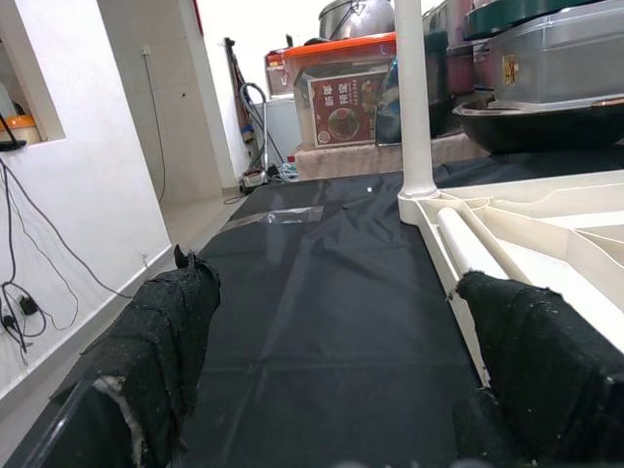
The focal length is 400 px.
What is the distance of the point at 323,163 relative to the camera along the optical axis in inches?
43.64

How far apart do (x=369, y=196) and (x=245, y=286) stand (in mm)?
303

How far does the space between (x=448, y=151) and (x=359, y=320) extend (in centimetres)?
84.1

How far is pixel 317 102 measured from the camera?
1085mm

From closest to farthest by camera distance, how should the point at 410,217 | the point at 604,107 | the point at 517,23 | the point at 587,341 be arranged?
1. the point at 587,341
2. the point at 410,217
3. the point at 604,107
4. the point at 517,23

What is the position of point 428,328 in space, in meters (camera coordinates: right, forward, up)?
(0.087, 0.310, -0.072)

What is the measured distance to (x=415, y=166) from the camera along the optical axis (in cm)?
49.6

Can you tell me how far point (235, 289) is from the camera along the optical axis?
16.06 inches

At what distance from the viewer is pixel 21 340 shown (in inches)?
52.61

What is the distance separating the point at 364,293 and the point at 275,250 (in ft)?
0.510

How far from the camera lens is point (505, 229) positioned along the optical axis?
0.423 metres

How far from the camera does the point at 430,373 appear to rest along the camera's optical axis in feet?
0.866

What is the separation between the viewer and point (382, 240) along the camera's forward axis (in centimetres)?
47.6

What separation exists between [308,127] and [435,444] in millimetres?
1016

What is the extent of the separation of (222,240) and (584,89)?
64.1 centimetres

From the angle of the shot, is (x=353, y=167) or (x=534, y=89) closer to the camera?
(x=534, y=89)

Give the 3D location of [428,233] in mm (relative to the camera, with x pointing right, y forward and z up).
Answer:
(120, 431, 2)

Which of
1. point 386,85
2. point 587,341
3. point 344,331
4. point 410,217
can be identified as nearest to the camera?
point 587,341

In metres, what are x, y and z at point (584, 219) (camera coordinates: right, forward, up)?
(0.287, 0.428, 0.016)

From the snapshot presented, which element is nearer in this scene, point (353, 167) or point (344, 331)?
point (344, 331)

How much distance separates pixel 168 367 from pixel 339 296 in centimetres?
30.2

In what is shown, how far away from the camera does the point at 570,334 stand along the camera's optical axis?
6.7 centimetres

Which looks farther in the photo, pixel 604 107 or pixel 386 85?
pixel 386 85
